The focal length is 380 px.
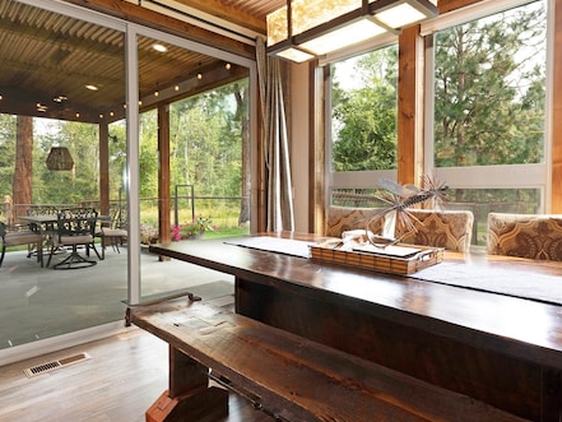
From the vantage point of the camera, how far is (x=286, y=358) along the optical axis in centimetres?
143

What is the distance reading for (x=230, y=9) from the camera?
3.58 meters

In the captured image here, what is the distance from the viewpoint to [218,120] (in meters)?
3.85

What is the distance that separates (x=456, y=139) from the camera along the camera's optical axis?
300 cm

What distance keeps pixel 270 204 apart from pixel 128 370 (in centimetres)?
204

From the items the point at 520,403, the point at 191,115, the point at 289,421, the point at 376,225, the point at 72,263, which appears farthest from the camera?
the point at 191,115

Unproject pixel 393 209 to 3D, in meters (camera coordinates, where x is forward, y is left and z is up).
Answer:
(1.79, -0.54, 0.01)

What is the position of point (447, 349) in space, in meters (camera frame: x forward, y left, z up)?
(1.53, -0.69, -0.57)

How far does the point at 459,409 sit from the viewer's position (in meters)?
1.06

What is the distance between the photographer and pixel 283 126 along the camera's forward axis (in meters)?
3.99

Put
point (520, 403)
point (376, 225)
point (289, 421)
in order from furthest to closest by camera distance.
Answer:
point (376, 225)
point (289, 421)
point (520, 403)

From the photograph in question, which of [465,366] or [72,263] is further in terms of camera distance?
[72,263]

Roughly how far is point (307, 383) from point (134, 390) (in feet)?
4.58

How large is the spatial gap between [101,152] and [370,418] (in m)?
2.83

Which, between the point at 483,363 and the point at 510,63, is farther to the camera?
the point at 510,63

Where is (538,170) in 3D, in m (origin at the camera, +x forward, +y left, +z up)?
(2.57, -1.83, 0.29)

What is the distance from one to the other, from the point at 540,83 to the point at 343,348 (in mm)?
2296

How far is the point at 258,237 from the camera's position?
8.57 feet

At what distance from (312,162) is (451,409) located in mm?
3153

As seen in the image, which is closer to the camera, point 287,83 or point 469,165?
point 469,165

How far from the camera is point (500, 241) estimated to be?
2046mm

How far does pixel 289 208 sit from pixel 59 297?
2163 millimetres

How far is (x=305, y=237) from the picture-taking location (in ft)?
8.49
